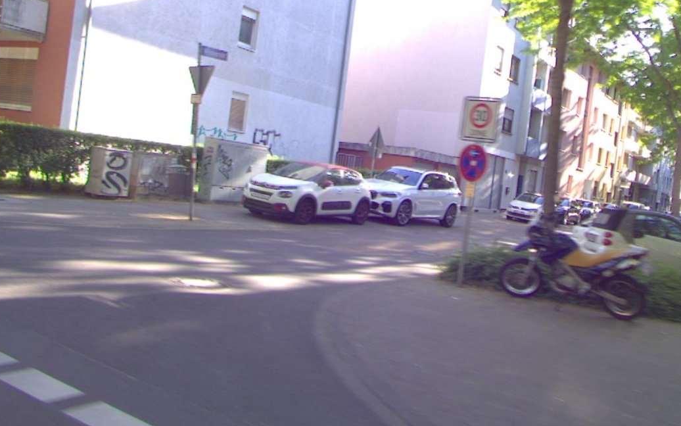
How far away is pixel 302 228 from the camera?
1547 cm

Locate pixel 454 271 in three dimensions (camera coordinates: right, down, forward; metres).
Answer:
(1.91, 0.94, 10.70)

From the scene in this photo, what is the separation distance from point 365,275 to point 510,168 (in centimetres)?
2751

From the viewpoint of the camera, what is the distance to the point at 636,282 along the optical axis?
323 inches

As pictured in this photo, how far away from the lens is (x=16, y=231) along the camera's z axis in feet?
32.1

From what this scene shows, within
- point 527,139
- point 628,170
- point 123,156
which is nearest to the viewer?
point 123,156

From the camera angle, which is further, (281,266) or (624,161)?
(624,161)

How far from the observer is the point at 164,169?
1613cm

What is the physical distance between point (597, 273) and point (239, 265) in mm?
4944

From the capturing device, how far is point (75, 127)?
57.4 feet

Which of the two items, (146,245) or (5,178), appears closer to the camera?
(146,245)

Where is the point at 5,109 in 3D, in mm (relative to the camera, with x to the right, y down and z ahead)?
(-9237, -2796, 18687)

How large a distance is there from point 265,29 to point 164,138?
558cm

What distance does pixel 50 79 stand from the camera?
17526 millimetres

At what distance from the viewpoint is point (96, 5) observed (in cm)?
1750

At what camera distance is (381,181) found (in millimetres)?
20603

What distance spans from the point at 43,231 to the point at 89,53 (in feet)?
29.2

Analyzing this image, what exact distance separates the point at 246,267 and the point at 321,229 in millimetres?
6801

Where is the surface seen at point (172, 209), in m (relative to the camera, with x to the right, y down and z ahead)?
(-3.78, -0.10, 15.15)

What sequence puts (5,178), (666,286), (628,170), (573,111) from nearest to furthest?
(666,286) → (5,178) → (573,111) → (628,170)

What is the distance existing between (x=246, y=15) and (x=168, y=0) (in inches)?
132

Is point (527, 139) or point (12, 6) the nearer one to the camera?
point (12, 6)

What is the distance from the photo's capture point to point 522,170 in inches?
1519
